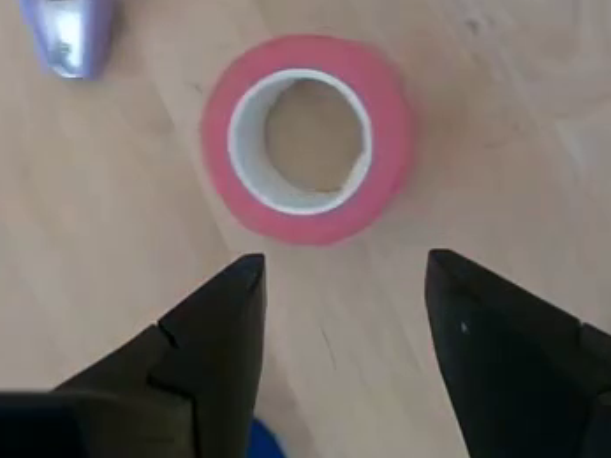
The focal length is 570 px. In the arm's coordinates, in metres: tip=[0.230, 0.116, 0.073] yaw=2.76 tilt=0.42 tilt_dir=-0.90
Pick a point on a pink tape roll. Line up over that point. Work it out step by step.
Pink tape roll: at (280, 210)
Spot straight below the gripper: (413, 201)
Gap right in the picture ≈ -0.035 m
Gap up in the picture ≈ -0.001 m
Picture right, in the arm's axes = (cos(yaw), sin(yaw)) = (cos(2.76), sin(2.76)) = (-0.928, 0.372)
Picture up, in the arm's axes = (-sin(yaw), cos(yaw)) = (-0.372, -0.928)
Move = gap right · picture right + gap up · picture up = -0.035 · (-0.928, 0.372) + (-0.001) · (-0.372, -0.928) = (0.033, -0.012) m
Target = tip + move = (0.230, 0.116) + (0.033, -0.012) = (0.263, 0.104) m
Length of the move = √(0.033² + (-0.012)²) = 0.035 m
Lined up before moving (within 0.02 m)? 0.035 ≥ 0.02, so no
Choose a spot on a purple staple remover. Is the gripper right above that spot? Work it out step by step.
Purple staple remover: at (66, 20)
Spot straight below the gripper: (413, 201)
Gap right in the picture ≈ -0.116 m
Gap up in the picture ≈ 0.058 m
Picture right, in the arm's axes = (cos(yaw), sin(yaw)) = (cos(2.76), sin(2.76)) = (-0.928, 0.372)
Picture up, in the arm's axes = (-sin(yaw), cos(yaw)) = (-0.372, -0.928)
Move = gap right · picture right + gap up · picture up = -0.116 · (-0.928, 0.372) + 0.058 · (-0.372, -0.928) = (0.086, -0.097) m
Target = tip + move = (0.230, 0.116) + (0.086, -0.097) = (0.316, 0.019) m
Length of the move = √(0.086² + (-0.097)²) = 0.130 m
Lined up (within 0.02 m)? 0.130 ≥ 0.02, so no
